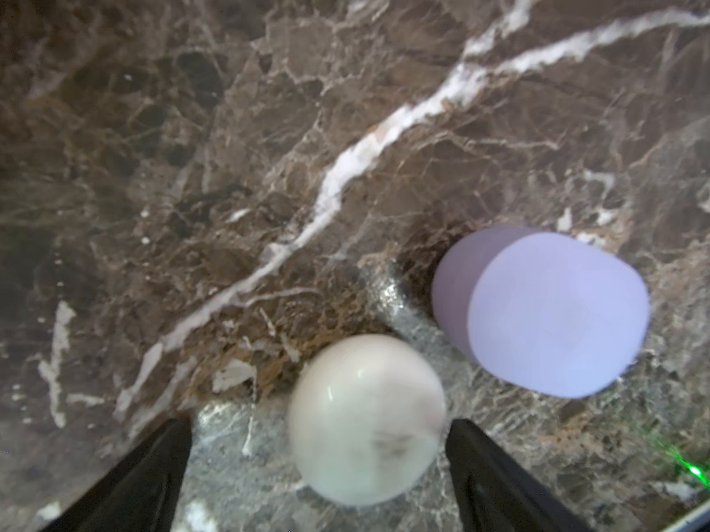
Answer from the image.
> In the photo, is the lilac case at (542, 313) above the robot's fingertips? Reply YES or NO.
YES.
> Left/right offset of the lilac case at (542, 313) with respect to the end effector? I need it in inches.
Roughly 2.4 inches to the right for the lilac case at (542, 313).
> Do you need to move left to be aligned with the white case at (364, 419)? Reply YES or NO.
NO.
